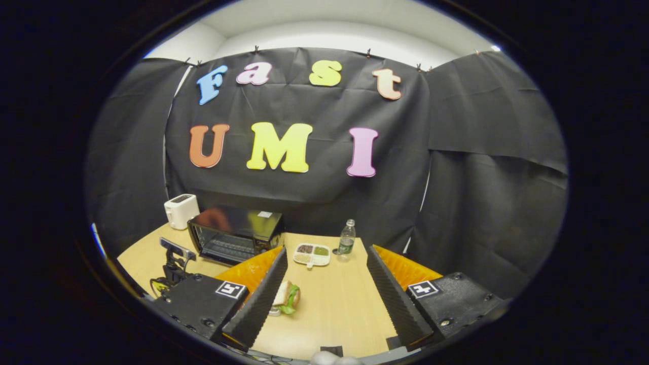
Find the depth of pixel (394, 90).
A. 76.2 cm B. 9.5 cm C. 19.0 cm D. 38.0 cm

A. 76.2 cm

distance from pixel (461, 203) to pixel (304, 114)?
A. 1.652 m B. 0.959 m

B. 0.959 m

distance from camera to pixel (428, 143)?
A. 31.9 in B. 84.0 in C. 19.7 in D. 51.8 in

A. 31.9 in

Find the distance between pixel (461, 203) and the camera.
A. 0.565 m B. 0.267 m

A. 0.565 m

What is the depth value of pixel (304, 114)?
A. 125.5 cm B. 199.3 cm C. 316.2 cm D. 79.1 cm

D. 79.1 cm

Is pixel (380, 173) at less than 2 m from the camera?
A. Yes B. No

A. Yes

